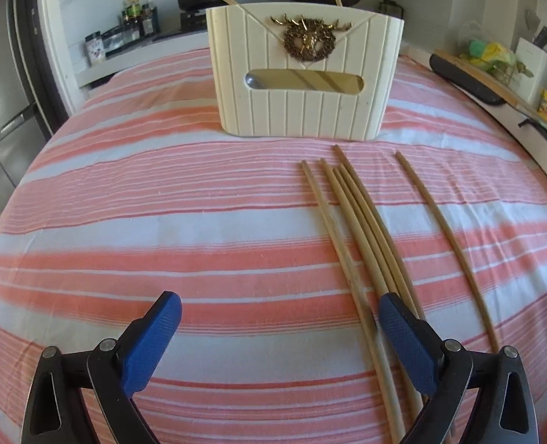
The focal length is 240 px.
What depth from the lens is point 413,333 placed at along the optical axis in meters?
0.071

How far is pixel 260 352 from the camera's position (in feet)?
0.342

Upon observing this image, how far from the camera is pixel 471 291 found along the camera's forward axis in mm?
115

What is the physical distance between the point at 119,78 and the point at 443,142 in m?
0.670

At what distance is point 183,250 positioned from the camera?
140 mm

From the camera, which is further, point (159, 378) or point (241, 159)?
point (241, 159)

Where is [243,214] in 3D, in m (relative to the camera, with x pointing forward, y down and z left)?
(0.157, -0.005, 0.020)

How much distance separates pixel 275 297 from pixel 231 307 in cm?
2.4

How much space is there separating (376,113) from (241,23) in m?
0.136

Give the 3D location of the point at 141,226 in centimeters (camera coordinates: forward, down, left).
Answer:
(15.1, 0.3, 9.3)

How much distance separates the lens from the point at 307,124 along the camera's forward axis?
20.0 cm

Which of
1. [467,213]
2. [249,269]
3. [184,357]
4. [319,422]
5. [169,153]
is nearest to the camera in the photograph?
[319,422]

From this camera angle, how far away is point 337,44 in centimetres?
13.8

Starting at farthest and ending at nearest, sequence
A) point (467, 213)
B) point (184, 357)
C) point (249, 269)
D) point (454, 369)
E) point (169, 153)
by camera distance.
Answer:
point (169, 153)
point (467, 213)
point (249, 269)
point (184, 357)
point (454, 369)

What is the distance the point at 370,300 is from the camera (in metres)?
0.118

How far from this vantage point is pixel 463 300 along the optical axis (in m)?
0.112

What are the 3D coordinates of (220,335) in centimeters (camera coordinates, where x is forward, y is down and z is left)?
(10.9, 5.7, 2.7)

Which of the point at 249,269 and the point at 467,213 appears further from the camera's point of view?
the point at 467,213

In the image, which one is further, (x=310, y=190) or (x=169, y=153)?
(x=169, y=153)

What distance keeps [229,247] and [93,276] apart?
100 millimetres

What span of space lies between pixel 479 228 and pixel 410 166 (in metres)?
0.084

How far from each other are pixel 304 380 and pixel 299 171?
14.3 centimetres

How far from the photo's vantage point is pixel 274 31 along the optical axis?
134 millimetres
